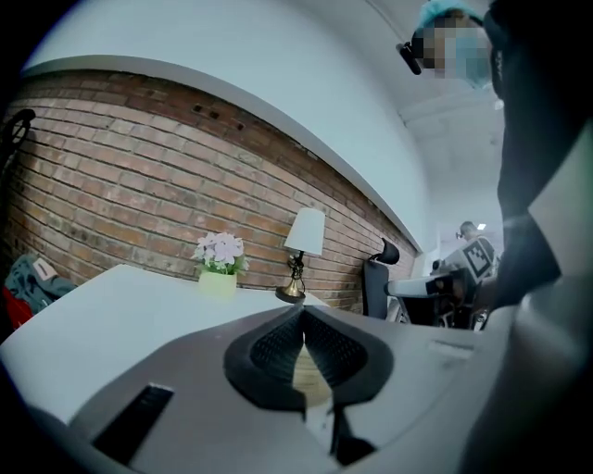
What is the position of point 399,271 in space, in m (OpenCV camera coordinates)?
(1.381, 0.485, 1.647)

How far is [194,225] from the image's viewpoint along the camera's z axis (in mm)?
419

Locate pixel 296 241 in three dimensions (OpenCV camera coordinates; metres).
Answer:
(-0.011, 0.018, 0.529)

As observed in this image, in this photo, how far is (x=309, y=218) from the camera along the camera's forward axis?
543 mm

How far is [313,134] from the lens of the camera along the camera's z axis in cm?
50.5

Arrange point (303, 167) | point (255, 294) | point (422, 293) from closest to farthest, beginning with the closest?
point (422, 293), point (255, 294), point (303, 167)

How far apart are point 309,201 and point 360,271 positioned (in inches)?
27.94

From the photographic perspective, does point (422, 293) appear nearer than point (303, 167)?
Yes

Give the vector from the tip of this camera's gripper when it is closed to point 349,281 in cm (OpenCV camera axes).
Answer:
(35.8, 27.5, 83.9)

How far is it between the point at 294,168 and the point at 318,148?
14.8cm

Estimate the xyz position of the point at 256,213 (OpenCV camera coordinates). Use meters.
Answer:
(-0.172, -0.093, 0.545)

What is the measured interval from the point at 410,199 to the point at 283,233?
4.784 feet

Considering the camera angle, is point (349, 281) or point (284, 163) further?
point (349, 281)

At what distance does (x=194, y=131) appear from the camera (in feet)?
1.225

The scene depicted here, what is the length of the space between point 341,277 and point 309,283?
0.276 m

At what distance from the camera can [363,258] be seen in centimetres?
102.9

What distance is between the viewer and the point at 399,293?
0.161 metres

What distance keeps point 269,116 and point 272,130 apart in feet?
0.302

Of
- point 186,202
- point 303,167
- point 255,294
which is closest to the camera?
point 186,202

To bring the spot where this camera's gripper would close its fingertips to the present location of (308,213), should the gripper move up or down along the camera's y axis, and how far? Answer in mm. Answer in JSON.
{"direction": "up", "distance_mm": 145}

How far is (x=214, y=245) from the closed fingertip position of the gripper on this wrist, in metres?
0.398

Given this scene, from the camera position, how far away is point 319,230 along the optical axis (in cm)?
55.7

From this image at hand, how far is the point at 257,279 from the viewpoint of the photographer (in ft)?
1.861

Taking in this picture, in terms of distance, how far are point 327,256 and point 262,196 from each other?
485mm

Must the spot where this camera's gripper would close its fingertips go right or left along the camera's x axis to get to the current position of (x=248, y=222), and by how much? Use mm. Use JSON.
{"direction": "left", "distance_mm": 206}

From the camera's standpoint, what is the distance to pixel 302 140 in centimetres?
56.1

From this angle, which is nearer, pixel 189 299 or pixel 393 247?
pixel 189 299
